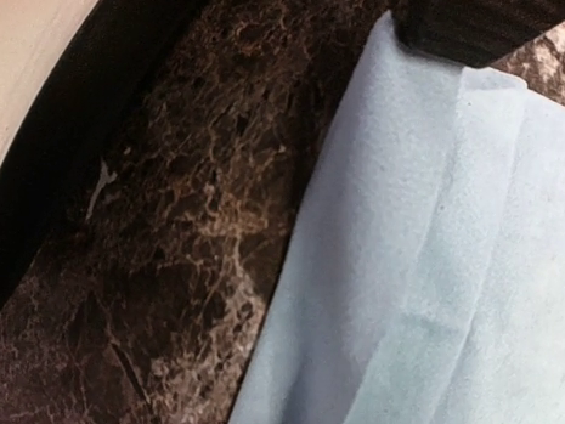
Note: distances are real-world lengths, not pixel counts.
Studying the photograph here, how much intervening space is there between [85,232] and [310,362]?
2.69 inches

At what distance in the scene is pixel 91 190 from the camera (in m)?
0.106

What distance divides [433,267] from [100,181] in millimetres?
90

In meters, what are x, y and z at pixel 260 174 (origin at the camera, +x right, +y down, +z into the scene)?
(-0.005, -0.009, 0.102)

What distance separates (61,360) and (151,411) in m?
0.031

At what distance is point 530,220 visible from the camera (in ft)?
0.314

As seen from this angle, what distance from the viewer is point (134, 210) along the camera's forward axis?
0.105m

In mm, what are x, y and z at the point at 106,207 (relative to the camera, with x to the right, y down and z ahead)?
(-47, -2, 105)

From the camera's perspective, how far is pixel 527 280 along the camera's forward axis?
95 millimetres

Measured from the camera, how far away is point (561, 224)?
95 millimetres

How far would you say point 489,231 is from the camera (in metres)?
0.097

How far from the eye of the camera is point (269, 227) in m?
0.101

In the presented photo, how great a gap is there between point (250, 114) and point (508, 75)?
71mm

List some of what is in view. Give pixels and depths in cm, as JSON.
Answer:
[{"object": "blue cloth", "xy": [467, 287], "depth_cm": 9.6}]

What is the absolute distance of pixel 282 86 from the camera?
4.09 inches
